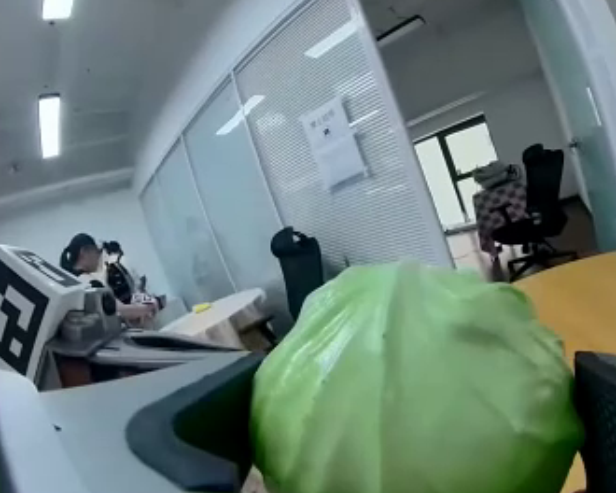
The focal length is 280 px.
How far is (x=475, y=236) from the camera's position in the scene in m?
3.765

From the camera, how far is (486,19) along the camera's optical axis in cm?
277.5

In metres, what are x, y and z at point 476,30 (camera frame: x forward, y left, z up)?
(2.932, -2.217, 3.228)

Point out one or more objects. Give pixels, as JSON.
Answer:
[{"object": "green cabbage", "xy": [411, 417]}]

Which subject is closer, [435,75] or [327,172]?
[327,172]

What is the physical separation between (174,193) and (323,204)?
2280 millimetres

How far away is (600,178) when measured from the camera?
0.885m

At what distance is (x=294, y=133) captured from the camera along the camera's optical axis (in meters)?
1.782

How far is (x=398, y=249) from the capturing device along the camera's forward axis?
152.2cm

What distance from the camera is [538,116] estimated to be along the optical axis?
282.8cm

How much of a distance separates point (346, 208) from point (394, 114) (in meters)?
0.623

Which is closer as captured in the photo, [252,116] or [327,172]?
[327,172]

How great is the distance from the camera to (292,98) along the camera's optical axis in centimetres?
170.4

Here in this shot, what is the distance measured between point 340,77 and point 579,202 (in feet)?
12.379

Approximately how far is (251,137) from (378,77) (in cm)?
111.2

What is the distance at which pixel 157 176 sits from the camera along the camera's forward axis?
361.3 cm

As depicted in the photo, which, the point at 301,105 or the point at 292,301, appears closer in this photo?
the point at 301,105

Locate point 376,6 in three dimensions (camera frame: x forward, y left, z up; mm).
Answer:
(2747, -595, 2940)
